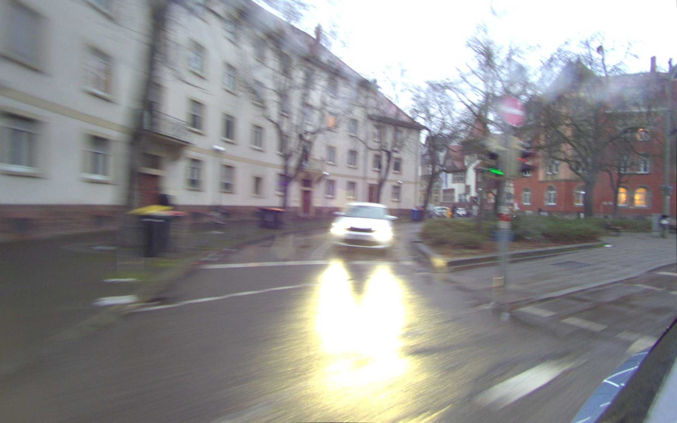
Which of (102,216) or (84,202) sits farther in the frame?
(102,216)

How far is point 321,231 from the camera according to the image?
18890 mm

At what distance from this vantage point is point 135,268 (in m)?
7.32

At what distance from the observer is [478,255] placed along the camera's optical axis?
31.9ft

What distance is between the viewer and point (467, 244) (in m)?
11.9

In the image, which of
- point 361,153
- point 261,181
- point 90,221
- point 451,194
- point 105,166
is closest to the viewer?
point 90,221

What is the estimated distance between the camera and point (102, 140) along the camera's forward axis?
43.6 ft

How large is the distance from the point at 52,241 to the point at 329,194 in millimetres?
24121

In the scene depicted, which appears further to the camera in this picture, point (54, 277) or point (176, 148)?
point (176, 148)

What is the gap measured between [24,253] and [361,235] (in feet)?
27.6

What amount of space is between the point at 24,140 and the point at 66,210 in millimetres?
2300

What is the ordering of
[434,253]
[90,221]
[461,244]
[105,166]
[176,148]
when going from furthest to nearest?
[176,148] → [105,166] → [90,221] → [461,244] → [434,253]

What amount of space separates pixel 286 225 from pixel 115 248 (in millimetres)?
12216

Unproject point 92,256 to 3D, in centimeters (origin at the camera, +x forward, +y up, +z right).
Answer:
(789, -107, -544)

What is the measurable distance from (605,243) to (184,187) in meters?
19.2

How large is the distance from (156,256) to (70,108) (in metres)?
6.87

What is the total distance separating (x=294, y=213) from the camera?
93.5ft

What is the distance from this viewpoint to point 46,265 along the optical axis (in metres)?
6.82

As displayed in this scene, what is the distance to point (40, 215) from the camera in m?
10.5

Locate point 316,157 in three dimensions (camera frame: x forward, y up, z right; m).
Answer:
(29.31, 4.00, -1.49)

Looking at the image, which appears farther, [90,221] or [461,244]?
[90,221]

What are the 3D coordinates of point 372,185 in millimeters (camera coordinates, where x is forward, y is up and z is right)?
(37299, 2259, 4149)

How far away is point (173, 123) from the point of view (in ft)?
56.7
